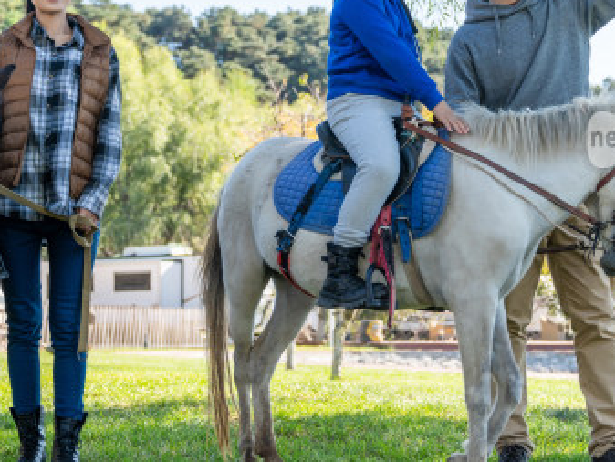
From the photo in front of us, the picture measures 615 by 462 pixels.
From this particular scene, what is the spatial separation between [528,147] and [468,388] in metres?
1.10

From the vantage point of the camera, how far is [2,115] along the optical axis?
5100 millimetres

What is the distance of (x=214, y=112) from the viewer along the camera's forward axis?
40879 millimetres

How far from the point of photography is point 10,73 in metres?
4.67

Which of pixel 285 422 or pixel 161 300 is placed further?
pixel 161 300

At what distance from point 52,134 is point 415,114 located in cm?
176

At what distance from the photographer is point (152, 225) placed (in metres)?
39.0

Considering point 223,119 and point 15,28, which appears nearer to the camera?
point 15,28

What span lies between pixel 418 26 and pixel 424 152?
4.96m

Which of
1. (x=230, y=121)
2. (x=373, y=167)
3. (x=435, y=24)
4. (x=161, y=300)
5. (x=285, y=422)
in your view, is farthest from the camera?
(x=230, y=121)

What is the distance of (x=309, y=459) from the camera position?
549 centimetres

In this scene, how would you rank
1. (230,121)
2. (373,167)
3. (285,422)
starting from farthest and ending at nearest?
(230,121), (285,422), (373,167)

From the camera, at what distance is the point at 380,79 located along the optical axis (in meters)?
4.84

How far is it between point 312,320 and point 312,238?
25.3 m

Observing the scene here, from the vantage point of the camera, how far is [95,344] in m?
26.6

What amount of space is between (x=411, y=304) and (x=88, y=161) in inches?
68.0

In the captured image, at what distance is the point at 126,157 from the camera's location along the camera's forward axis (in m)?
38.8

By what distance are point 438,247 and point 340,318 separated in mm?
10786

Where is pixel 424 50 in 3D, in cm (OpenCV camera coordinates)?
(112, -174, 1007)

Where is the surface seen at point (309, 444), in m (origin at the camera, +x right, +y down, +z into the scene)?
(0.01, 1.21, 6.16)

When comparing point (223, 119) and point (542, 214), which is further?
point (223, 119)

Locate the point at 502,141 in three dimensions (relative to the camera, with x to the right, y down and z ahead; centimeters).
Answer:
(88, -41, 478)

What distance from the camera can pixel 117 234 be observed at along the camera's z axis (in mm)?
39137
